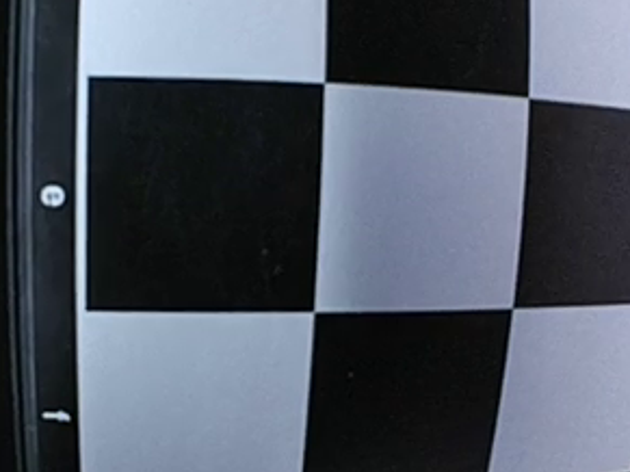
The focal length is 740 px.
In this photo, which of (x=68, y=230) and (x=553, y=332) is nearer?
(x=68, y=230)

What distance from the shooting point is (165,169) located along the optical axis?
94 millimetres

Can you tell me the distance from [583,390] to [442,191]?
43 mm

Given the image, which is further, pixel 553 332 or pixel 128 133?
pixel 553 332

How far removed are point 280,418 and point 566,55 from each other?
2.70 inches

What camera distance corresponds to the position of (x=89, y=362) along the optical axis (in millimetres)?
96

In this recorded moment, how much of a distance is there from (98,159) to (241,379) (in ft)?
0.119

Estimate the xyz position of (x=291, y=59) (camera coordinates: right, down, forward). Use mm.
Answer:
(-3, -23, 96)

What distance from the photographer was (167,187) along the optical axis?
95mm

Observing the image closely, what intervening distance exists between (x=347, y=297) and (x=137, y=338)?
0.097 feet

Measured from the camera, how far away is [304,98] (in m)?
0.097

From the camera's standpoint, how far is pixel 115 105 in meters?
0.091

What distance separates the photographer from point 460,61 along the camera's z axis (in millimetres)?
102

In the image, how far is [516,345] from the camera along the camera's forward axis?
11.1 centimetres

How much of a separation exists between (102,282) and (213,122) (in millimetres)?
26

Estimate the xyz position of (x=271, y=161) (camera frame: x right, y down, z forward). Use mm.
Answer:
(-6, -10, 97)

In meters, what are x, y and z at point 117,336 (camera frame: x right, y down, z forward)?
(-0.026, 0.014, 0.096)

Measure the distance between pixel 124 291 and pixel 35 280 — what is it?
0.040ft

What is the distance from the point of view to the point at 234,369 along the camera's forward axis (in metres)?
0.101

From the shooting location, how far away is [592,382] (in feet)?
0.381
